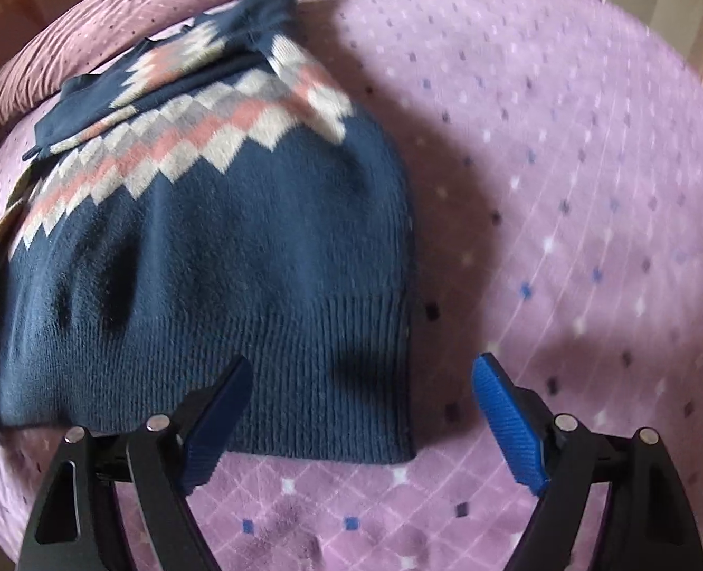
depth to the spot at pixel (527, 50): 25.2 cm.
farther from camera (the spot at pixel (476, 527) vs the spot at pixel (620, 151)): The spot at pixel (620, 151).
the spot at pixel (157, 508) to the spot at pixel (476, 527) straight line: 13.4 cm.
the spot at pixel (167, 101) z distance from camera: 26.7 cm.
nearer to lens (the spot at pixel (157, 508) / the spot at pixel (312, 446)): The spot at pixel (157, 508).
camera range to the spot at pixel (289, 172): 18.8 cm.
